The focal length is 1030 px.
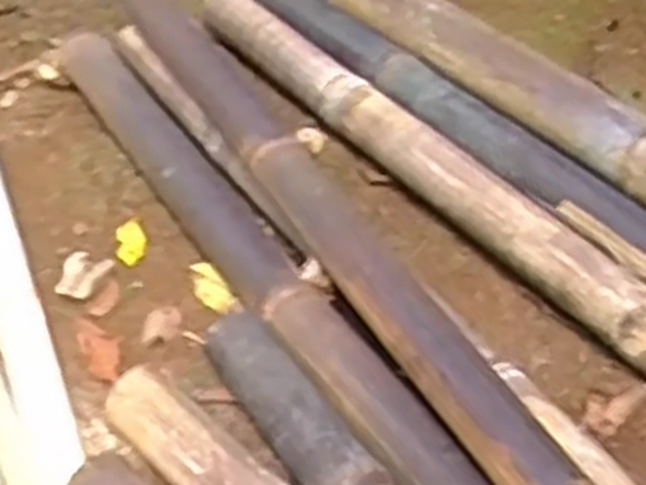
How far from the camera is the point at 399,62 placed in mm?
1250

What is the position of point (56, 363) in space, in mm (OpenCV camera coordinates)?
(-257, 117, 998)

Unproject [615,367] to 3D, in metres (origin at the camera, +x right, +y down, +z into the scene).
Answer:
(0.282, 0.121, 0.982)

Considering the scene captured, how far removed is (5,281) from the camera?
106.6cm

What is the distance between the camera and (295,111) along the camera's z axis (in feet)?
4.390

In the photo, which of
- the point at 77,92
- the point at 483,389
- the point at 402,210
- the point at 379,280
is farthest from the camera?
the point at 77,92

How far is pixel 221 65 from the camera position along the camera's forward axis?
3.839ft

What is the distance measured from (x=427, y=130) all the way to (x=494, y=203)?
128mm

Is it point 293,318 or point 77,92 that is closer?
point 293,318

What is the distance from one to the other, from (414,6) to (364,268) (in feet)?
1.614

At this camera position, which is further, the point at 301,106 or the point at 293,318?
the point at 301,106

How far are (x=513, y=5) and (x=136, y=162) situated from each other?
0.617 m

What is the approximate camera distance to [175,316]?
105.4 cm

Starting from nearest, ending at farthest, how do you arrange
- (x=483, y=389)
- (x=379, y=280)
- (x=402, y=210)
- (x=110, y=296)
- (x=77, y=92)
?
(x=483, y=389) < (x=379, y=280) < (x=110, y=296) < (x=402, y=210) < (x=77, y=92)

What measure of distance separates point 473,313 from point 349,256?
0.184m

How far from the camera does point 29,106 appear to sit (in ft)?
4.341

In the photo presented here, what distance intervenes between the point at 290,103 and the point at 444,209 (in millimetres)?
317

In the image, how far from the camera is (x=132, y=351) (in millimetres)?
1010

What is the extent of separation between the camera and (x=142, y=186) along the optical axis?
1.186 meters

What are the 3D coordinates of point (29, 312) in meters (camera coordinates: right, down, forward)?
(-0.294, 0.070, 1.039)

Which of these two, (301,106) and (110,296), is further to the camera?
(301,106)

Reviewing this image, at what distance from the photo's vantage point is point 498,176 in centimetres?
111.6

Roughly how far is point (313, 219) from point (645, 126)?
383 mm
